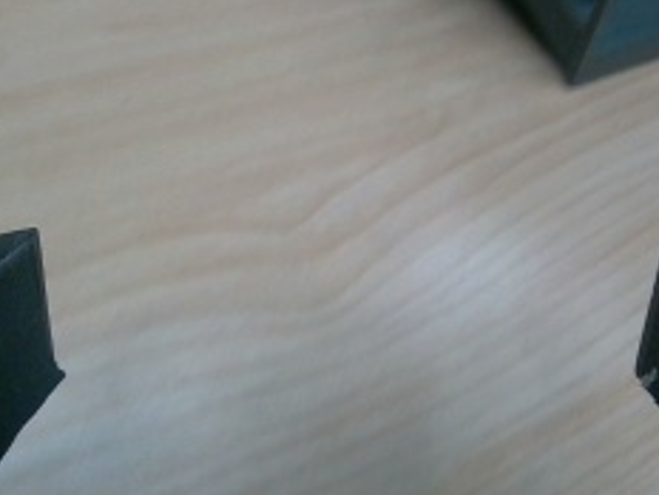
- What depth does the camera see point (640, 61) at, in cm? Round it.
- About 22 centimeters.
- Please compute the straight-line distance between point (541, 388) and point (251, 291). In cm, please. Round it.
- Estimated: 7 centimeters.
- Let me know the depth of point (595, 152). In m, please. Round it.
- Around 0.19 meters.
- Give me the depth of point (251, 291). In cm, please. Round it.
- Point (251, 291) sits about 16 centimeters away.
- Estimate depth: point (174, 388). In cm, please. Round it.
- Somewhere near 14 centimeters.
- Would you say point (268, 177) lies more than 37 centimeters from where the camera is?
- No
